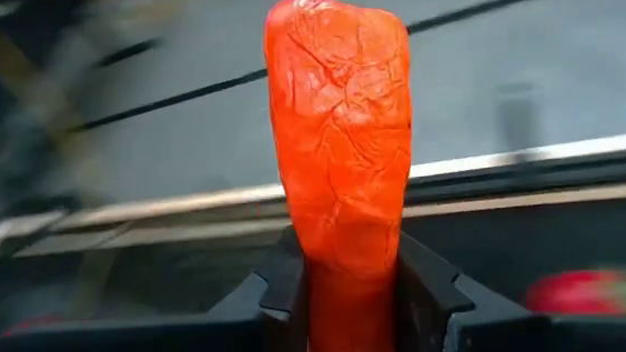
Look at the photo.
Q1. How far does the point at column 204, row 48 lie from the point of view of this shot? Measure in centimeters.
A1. Approximately 251.8 cm.

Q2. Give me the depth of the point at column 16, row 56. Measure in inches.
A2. Depth: 107.2 in.

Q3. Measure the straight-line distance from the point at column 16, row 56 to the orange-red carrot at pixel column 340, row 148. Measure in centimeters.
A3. That's roughly 357.9 cm.

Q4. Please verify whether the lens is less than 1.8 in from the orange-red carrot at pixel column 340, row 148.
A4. No

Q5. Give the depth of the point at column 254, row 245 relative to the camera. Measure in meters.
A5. It's 0.385 m away.

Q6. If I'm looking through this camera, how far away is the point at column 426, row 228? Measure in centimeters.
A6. Around 31.1 cm.

